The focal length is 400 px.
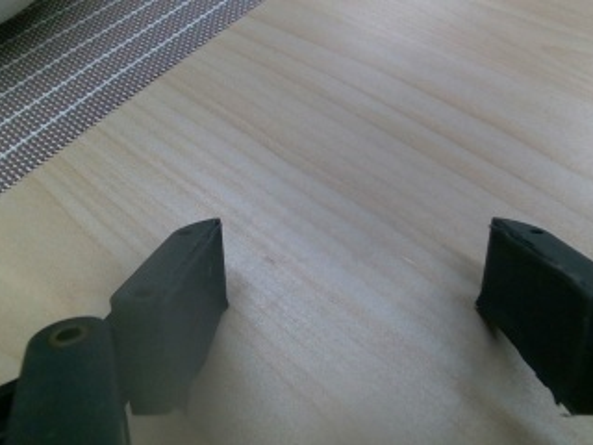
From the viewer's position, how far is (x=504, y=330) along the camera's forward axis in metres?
0.087

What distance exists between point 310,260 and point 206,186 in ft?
0.133

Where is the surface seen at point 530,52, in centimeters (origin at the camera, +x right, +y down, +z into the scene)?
(9.0, -6.5, 14.9)

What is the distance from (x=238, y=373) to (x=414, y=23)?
0.482ft

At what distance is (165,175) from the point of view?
128 millimetres

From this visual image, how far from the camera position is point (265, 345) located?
0.100m

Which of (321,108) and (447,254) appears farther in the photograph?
(321,108)

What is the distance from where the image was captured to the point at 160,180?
0.417 feet

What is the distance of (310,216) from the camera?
0.387ft

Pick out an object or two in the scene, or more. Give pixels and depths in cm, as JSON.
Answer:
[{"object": "placemat", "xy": [39, 84], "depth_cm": 15.2}, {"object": "bare wooden table", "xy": [410, 139], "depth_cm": 13.0}]

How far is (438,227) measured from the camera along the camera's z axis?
0.114 meters

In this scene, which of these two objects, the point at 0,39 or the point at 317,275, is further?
the point at 0,39

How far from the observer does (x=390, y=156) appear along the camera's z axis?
127 mm

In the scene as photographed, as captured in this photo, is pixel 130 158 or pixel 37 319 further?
pixel 130 158

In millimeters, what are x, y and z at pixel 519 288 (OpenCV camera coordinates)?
(44, 13, 77)

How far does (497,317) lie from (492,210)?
0.121ft

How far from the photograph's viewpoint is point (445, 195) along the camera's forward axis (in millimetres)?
119

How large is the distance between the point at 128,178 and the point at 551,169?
133 millimetres
